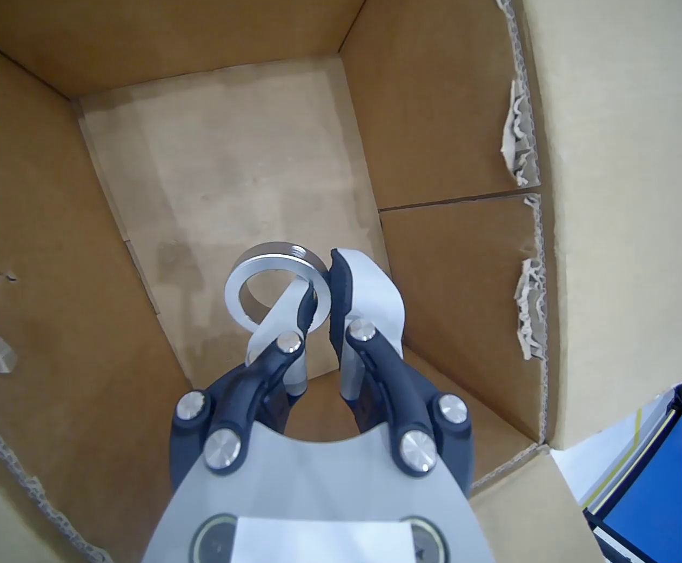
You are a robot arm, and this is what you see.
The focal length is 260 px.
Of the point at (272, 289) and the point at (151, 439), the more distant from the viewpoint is the point at (272, 289).
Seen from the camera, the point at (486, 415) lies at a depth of 18cm.
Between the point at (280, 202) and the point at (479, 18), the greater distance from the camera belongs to the point at (280, 202).
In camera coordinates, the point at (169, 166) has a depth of 19cm.
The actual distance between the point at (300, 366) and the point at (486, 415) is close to 17cm.
